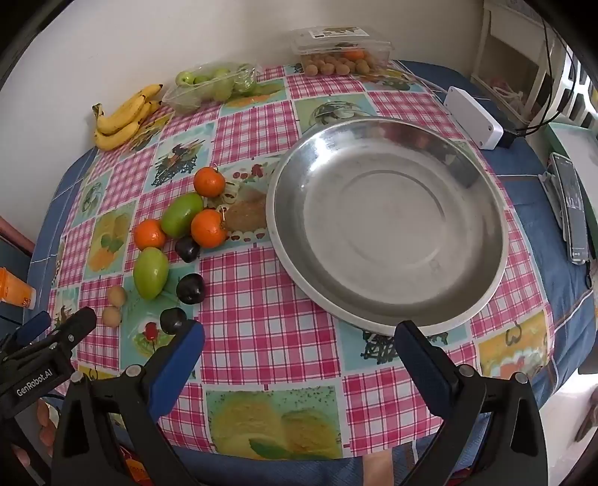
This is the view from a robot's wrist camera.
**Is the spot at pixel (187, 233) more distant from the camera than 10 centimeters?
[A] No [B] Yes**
[B]

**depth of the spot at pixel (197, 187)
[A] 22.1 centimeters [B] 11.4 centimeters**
[A]

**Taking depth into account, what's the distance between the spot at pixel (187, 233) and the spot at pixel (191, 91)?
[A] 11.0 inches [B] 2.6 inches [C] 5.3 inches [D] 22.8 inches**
[A]

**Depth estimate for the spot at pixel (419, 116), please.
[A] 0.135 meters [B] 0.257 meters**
[B]

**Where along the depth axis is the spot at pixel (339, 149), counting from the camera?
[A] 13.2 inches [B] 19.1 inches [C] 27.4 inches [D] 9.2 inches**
[D]

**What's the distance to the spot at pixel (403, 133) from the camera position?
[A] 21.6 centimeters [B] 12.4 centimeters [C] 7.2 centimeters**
[A]

